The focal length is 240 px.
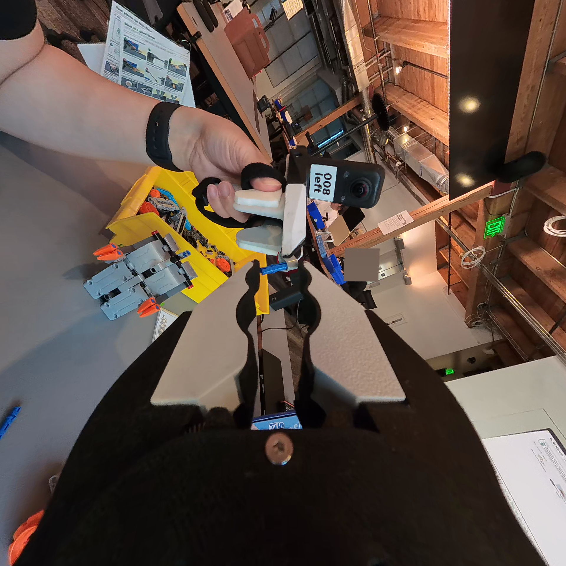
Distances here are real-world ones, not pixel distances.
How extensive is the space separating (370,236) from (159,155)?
145.31 inches

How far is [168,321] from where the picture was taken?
14.89 inches

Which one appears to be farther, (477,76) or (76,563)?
(477,76)

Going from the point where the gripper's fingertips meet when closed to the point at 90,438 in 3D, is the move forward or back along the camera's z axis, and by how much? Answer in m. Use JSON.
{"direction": "back", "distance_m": 0.098}

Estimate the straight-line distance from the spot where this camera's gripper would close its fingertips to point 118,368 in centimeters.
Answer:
26.6

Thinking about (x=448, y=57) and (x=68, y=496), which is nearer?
(x=68, y=496)

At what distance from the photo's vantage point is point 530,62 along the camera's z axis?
212.6 cm

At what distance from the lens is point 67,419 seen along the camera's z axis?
0.750 feet

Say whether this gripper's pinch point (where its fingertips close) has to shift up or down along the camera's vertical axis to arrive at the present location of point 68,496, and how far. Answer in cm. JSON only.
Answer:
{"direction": "down", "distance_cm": 5.5}

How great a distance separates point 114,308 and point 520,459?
2.074 ft

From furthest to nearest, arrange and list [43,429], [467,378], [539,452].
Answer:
[467,378], [539,452], [43,429]

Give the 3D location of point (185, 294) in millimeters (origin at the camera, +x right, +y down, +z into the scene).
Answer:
(-179, 21, 437)

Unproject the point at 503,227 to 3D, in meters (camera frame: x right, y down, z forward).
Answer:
(3.192, -0.802, 3.444)

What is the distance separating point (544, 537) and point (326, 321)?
51.9cm

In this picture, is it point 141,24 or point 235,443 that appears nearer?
point 235,443

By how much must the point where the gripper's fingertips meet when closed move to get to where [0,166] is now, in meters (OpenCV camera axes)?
(-0.309, -0.115, 0.108)

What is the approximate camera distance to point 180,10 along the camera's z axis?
1013 mm

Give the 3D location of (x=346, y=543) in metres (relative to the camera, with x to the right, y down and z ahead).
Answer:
(0.010, 0.042, 0.039)

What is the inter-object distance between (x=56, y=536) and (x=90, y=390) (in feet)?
0.914

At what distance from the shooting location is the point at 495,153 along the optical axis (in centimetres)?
271.8

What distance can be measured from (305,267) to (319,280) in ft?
0.047

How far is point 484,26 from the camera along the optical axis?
1923mm

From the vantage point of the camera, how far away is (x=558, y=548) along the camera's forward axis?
0.312m

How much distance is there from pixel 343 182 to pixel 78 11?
8.802ft

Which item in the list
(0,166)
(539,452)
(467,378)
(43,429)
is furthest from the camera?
(467,378)

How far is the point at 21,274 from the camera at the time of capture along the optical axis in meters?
0.242

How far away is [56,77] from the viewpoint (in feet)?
0.711
